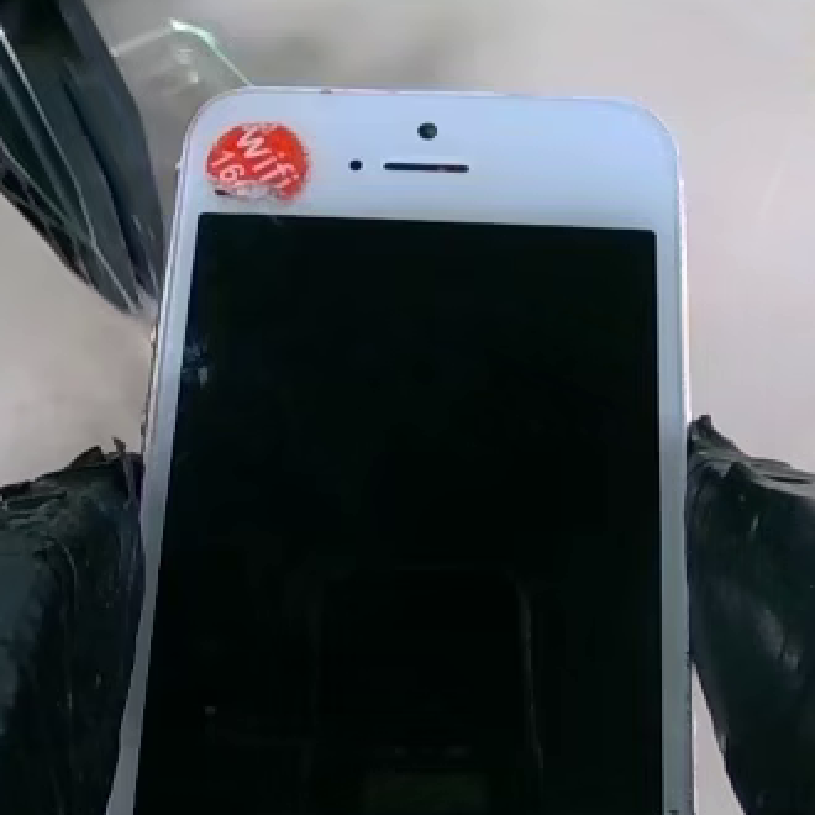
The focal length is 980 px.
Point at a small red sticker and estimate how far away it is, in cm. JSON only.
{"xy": [253, 164], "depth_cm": 10.6}
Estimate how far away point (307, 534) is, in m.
0.094
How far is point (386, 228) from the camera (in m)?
0.103
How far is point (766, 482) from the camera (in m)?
0.083
